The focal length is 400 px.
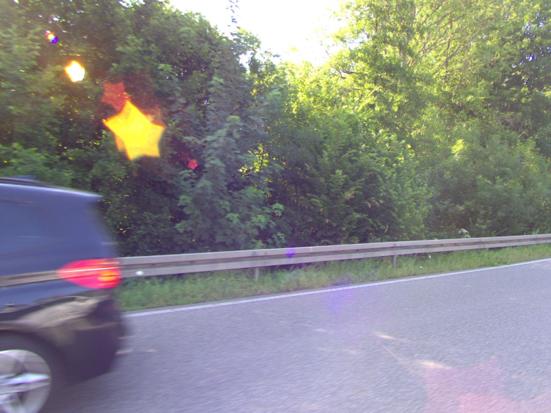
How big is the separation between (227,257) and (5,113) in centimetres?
483

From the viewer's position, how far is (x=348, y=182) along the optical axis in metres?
11.0

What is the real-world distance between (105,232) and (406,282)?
6.50 m

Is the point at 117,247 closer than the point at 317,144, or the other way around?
the point at 117,247

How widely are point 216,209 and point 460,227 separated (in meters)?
9.33

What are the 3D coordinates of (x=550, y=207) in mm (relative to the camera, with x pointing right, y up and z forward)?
(14872, -42, 23000)

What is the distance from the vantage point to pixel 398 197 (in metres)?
11.4

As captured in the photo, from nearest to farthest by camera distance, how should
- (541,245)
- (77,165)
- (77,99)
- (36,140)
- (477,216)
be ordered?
(36,140), (77,165), (77,99), (541,245), (477,216)

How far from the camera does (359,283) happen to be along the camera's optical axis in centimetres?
766

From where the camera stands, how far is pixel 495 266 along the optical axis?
411 inches

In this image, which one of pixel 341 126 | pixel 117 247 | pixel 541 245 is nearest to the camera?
pixel 117 247

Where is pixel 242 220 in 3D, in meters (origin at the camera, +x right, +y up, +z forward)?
(-0.76, -0.29, 8.81)

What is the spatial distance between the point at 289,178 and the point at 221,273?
201 inches

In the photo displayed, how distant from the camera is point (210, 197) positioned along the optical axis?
8215 mm

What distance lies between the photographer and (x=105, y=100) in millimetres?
7695

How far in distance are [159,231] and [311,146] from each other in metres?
9.11

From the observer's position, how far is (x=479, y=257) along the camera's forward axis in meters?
11.4

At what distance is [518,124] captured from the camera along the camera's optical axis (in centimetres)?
3193

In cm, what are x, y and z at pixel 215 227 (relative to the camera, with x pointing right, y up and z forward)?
(-128, -44, 840)

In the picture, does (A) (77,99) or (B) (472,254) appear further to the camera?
(B) (472,254)

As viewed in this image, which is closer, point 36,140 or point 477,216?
point 36,140

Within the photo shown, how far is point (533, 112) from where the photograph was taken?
105 feet

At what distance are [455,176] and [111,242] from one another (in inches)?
653
